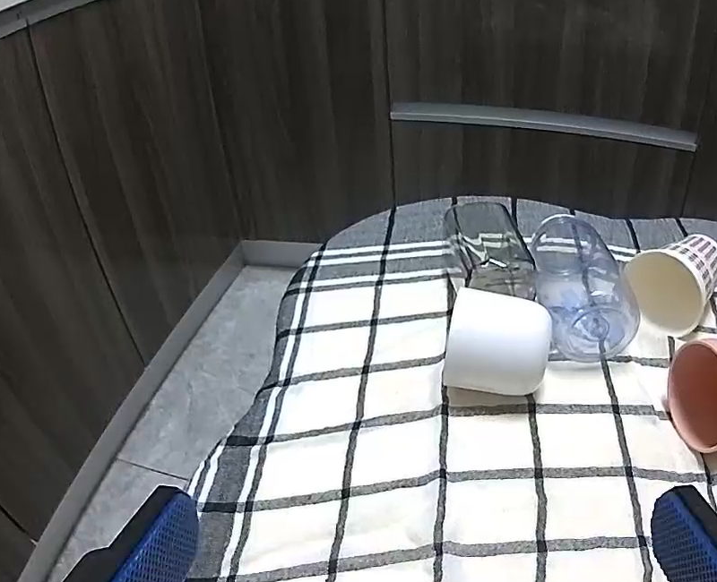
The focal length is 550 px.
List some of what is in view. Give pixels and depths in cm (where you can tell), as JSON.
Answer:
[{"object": "clear bluish cup", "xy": [584, 287]}, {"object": "white cup", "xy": [496, 346], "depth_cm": 32.7}, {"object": "checked cloth", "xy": [432, 578], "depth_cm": 26.1}, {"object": "patterned paper cup", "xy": [676, 280], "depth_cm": 36.2}, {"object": "dark clear glass", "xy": [488, 252]}]

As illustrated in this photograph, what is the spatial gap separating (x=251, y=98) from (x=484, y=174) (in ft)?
1.627

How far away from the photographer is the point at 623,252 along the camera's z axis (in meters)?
0.482

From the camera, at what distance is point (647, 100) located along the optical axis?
83.7 centimetres

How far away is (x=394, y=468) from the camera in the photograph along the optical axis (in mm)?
323

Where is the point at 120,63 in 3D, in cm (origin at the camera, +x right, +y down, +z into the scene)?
(-40.2, -38.0, 80.1)

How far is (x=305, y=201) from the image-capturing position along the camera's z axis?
1.196 metres

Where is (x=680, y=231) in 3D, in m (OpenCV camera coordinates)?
(0.333, -0.068, 0.503)

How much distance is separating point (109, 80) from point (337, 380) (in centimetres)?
68.9

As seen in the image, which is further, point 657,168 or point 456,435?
point 657,168

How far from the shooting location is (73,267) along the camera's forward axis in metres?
0.777

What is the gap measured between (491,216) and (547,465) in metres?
0.304

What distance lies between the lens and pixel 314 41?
964mm

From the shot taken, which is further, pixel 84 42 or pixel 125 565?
pixel 84 42

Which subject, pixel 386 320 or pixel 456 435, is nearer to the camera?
pixel 456 435

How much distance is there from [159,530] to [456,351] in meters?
0.260

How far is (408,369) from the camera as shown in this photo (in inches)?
15.32

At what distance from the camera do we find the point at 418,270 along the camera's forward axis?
0.484 metres
